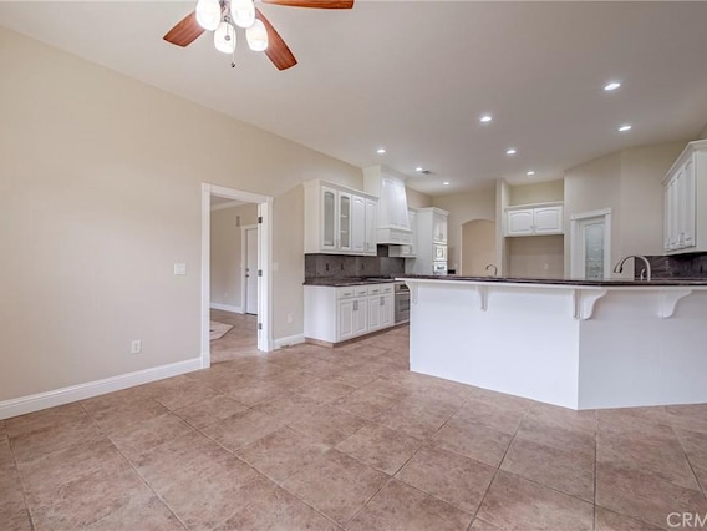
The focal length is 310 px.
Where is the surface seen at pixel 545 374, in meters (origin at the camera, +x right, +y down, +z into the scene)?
(1.68, 0.95, 2.80)

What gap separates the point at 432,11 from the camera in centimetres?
233

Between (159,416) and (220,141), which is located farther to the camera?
(220,141)

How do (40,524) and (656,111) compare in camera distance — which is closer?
(40,524)

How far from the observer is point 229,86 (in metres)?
3.26

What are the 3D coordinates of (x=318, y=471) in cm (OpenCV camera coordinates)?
(-21, 122, 184)

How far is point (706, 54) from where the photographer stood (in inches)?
113

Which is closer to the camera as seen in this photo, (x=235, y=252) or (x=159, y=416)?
(x=159, y=416)

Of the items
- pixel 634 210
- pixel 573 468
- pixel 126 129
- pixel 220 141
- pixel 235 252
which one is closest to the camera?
pixel 573 468

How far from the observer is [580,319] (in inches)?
104

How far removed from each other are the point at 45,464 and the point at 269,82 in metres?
3.53

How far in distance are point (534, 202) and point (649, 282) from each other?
18.4ft

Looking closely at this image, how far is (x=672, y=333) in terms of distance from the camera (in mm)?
2776

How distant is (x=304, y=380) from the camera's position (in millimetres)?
3293

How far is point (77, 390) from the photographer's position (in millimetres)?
2730

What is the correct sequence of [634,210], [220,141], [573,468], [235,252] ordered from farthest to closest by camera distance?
[235,252] → [634,210] → [220,141] → [573,468]

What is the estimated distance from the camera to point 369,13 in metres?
2.32

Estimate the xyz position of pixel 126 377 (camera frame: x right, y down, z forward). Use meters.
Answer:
(-2.26, 1.10, 3.03)

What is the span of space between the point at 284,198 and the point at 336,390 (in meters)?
2.86

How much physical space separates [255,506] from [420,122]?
429cm

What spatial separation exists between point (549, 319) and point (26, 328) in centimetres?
441

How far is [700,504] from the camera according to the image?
1.65 metres

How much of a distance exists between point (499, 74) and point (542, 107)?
1.08 metres
